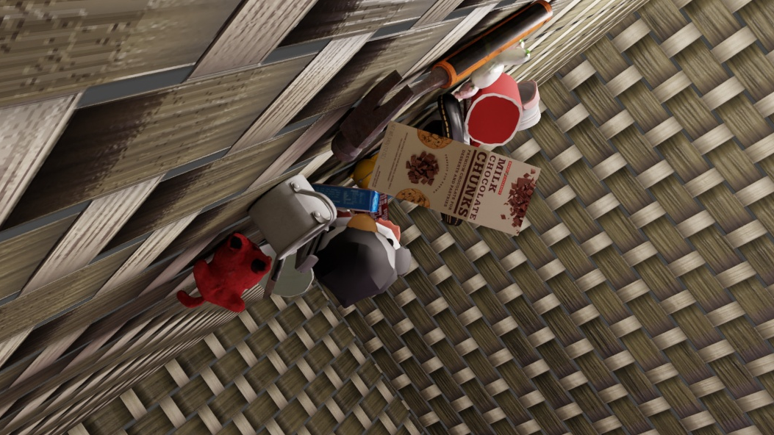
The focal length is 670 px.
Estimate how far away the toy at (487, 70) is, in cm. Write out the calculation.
Edge pixels: (454, 96), (526, 48)
True span ≈ 12.3 cm
Span in the image = √((526 − 454)² + (96 − 48)²) = 87 px
Depth = focal length × true span ÷ span in the image = 670 × 12.3 ÷ 87 = 94.7 cm
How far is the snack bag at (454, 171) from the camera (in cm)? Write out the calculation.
Edge pixels: (378, 155), (529, 202)
True span ≈ 21.3 cm
Span in the image = √((529 − 378)² + (202 − 155)²) = 158 px
Depth = focal length × true span ÷ span in the image = 670 × 21.3 ÷ 158 = 90.3 cm
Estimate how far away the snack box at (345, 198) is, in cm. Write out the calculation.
Edge pixels: (312, 187), (380, 195)
True span ≈ 10.1 cm
Span in the image = √((380 − 312)² + (195 − 187)²) = 68 px
Depth = focal length × true span ÷ span in the image = 670 × 10.1 ÷ 68 = 99.5 cm
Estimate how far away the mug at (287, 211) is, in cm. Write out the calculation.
Edge pixels: (264, 238), (324, 194)
True span ≈ 8.6 cm
Span in the image = √((324 − 264)² + (238 − 194)²) = 74 px
Depth = focal length × true span ÷ span in the image = 670 × 8.6 ÷ 74 = 77.9 cm
